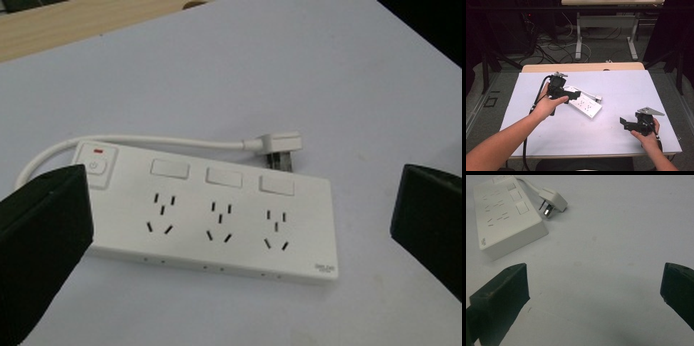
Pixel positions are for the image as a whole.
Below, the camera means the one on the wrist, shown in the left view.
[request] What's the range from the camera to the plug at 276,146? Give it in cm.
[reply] 26.7
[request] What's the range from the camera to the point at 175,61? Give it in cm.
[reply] 33.8
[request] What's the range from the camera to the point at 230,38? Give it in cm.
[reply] 37.0
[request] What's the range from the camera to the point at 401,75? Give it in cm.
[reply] 39.5
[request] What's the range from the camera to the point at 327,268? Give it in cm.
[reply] 22.8
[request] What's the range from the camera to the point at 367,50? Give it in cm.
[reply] 40.6
